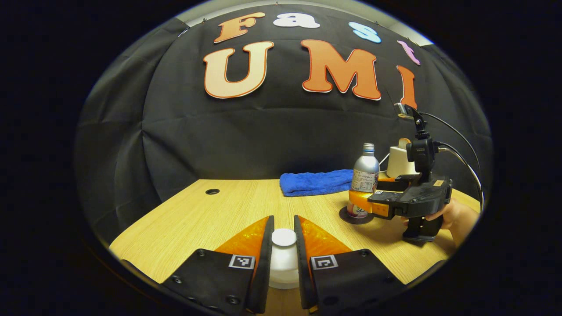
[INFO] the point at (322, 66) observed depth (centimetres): 42.2
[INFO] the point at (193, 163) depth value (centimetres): 58.9
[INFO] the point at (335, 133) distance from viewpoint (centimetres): 52.7
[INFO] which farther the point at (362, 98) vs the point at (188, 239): point at (362, 98)
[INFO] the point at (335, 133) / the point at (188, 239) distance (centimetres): 61.4
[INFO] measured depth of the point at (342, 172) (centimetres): 55.8
